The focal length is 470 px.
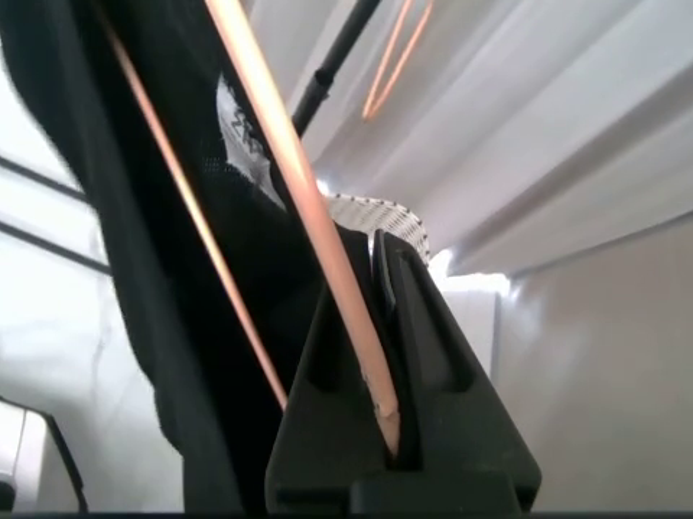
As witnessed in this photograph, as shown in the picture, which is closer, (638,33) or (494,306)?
(638,33)

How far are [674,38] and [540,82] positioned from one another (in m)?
0.203

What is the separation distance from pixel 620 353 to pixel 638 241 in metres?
0.289

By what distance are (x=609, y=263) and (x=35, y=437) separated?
1.308 m

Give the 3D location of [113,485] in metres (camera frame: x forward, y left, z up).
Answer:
(0.887, 0.458, -0.444)

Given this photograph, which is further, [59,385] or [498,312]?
[498,312]

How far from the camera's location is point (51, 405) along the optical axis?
2.900ft

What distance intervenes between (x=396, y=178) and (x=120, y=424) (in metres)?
0.833

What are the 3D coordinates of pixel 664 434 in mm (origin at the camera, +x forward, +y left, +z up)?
(985, -669, -369)

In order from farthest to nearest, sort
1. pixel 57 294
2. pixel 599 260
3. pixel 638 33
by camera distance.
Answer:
pixel 599 260 → pixel 57 294 → pixel 638 33

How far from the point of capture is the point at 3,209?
0.958m

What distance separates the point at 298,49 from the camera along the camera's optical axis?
0.958m

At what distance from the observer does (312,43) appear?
936mm

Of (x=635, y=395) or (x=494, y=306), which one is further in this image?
(x=494, y=306)

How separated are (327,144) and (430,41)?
35.4 cm

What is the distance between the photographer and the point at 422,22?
81.3 centimetres

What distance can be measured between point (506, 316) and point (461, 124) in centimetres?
71.6

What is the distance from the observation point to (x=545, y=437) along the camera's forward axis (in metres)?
1.208

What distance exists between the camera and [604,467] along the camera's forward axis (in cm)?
105.8

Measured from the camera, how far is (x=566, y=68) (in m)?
0.819

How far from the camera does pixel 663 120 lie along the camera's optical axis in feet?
2.787

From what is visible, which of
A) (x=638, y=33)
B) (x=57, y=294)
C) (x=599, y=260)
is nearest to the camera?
(x=638, y=33)

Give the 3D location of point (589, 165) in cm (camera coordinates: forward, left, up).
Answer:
(99.0, -51.2, 20.0)
